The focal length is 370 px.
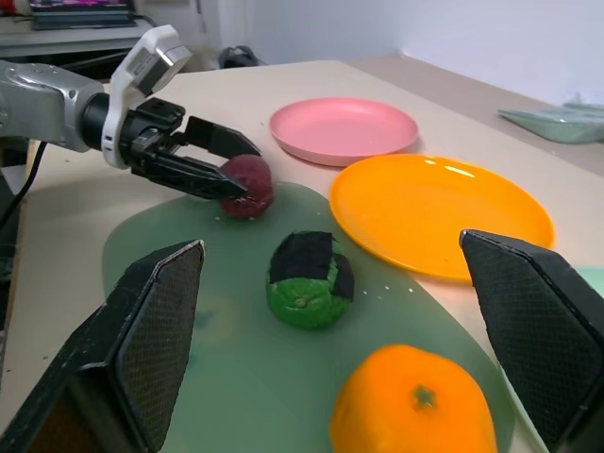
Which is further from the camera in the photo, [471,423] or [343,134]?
[343,134]

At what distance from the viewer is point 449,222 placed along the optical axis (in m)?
0.344

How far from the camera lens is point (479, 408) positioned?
15.5 centimetres

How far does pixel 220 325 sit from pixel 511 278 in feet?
0.682

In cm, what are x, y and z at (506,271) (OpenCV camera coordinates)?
(4.5, 1.0, 8.0)

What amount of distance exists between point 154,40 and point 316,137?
0.838ft

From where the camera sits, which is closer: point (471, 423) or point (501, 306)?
point (501, 306)

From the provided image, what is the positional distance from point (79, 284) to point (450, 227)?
313 millimetres

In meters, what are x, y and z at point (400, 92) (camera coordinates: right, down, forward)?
(0.185, -0.239, 0.666)

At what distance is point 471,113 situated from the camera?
1.904 ft

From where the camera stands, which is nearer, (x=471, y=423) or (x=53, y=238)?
(x=471, y=423)

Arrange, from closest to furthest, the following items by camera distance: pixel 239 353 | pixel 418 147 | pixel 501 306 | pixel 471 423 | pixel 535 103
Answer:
1. pixel 501 306
2. pixel 471 423
3. pixel 239 353
4. pixel 418 147
5. pixel 535 103

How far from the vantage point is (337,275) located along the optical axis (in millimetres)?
228

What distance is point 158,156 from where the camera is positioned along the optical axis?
0.298 meters

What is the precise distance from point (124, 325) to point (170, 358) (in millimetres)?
17

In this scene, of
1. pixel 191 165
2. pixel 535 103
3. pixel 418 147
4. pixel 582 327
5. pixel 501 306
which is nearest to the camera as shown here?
pixel 582 327

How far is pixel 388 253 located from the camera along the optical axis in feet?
0.999

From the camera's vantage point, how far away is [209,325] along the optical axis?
252 mm

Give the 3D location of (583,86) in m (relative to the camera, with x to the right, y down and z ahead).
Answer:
(0.436, -0.212, 0.562)

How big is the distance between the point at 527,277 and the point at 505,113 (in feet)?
1.921

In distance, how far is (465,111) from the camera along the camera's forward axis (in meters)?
0.584

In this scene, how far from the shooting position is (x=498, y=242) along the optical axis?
84mm

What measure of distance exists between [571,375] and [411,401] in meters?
0.107
